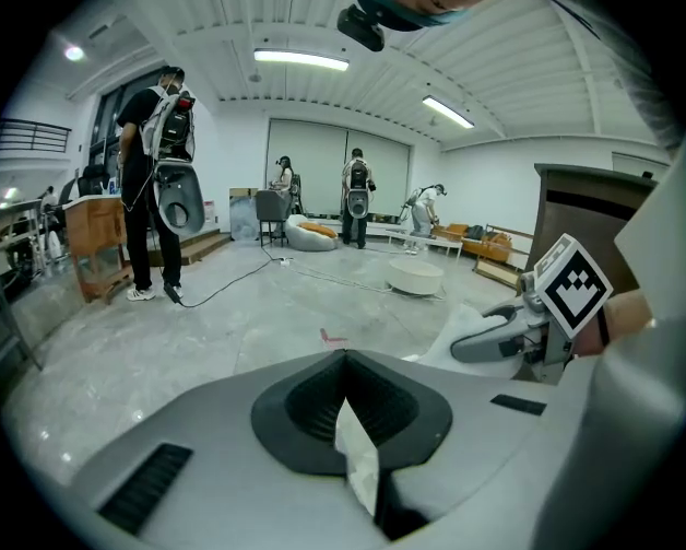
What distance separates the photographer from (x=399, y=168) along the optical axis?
3.522 m

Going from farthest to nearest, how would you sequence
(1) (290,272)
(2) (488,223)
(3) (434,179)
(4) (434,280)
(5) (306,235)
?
(3) (434,179) > (2) (488,223) > (5) (306,235) > (1) (290,272) > (4) (434,280)

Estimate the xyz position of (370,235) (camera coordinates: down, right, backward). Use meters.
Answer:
(-0.974, 0.689, -3.985)

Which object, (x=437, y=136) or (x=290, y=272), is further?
(x=437, y=136)

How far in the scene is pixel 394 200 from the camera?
3828 mm

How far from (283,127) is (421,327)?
418.0 centimetres

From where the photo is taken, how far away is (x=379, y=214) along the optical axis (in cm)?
391.2

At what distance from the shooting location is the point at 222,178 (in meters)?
2.602

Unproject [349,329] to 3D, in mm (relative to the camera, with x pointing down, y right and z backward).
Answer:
(271, 30, -796)

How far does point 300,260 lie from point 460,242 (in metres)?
2.893

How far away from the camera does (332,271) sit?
150.0cm

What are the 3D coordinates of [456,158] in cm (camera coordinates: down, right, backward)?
(-319.7, 310.8, -341.7)

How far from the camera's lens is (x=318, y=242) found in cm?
220.8

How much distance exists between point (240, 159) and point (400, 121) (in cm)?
360.4

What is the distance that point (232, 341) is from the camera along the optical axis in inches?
23.46

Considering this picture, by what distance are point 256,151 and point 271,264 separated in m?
2.812

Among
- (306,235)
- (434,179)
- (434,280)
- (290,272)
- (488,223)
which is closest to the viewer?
(434,280)

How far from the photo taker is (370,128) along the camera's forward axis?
9.525 ft

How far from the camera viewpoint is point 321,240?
7.230ft

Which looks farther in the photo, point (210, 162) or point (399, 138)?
point (399, 138)

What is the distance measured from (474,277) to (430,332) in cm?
177.4

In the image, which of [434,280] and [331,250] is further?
[331,250]

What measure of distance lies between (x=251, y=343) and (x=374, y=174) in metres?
4.050
